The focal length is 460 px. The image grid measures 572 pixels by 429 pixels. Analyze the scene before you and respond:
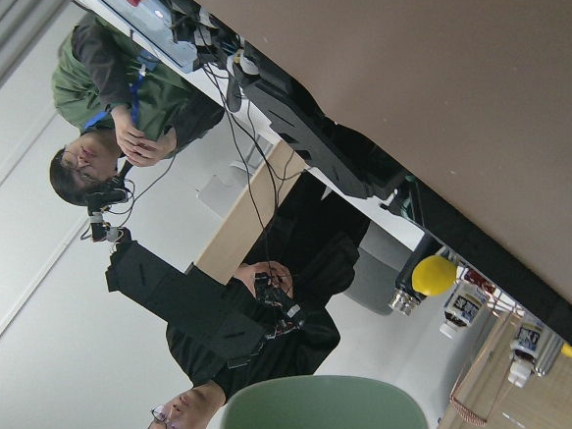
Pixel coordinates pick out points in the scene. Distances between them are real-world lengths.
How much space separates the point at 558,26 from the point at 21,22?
51.3cm

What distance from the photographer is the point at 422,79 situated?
42.9 centimetres

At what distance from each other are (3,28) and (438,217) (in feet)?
1.883

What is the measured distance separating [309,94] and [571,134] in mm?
331

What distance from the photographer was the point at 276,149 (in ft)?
3.919

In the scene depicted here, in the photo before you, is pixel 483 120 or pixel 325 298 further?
pixel 325 298

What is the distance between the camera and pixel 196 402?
4.770 ft

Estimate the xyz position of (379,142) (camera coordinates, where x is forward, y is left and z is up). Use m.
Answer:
(0.604, -0.123, 0.095)

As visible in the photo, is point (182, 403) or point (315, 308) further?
point (315, 308)

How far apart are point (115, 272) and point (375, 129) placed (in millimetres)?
796

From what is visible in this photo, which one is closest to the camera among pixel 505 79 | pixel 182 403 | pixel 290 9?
pixel 505 79

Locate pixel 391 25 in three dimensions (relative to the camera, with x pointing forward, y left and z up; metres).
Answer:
(0.389, -0.090, 0.160)

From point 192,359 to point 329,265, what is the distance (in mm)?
583

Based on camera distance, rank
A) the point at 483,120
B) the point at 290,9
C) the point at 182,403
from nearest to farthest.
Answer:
the point at 483,120, the point at 290,9, the point at 182,403

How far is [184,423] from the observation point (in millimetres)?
1388

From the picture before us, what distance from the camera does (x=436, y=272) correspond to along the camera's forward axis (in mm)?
822

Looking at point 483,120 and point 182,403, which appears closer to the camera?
point 483,120

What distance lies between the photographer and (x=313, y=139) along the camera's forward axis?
2.158ft

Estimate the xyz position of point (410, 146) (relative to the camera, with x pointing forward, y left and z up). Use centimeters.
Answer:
(56.0, -15.3, 8.3)

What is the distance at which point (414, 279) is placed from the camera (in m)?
0.854

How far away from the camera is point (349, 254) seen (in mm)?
1626

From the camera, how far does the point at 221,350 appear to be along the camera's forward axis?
115.1 centimetres

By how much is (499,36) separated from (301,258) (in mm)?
1387
